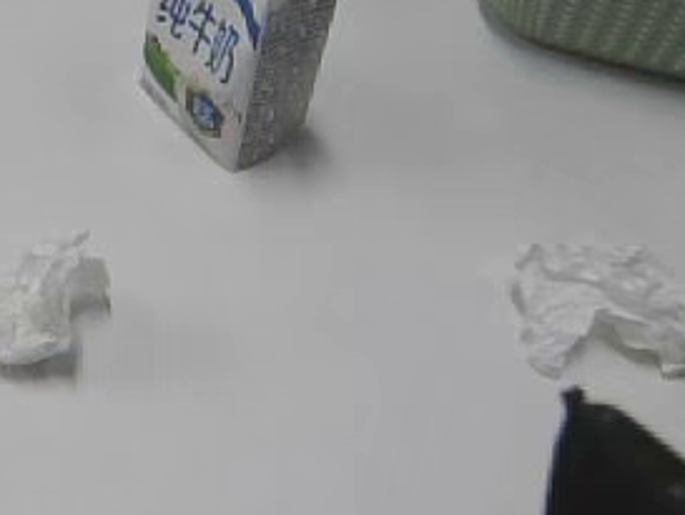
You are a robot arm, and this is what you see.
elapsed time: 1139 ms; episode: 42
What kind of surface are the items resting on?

a plain white tabletop

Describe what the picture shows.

A white carton with blue Chinese lettering stands on a pale surface with two crumpled white tissues, part of a green woven object and a black pointed shape at the edge.

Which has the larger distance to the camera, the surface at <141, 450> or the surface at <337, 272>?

the surface at <337, 272>

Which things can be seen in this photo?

a carton, two crumpled tissues, a green woven object, a black pointed object

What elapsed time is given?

1139 ms

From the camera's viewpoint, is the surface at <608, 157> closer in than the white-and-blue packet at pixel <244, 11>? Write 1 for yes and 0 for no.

0

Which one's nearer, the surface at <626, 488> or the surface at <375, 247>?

the surface at <626, 488>

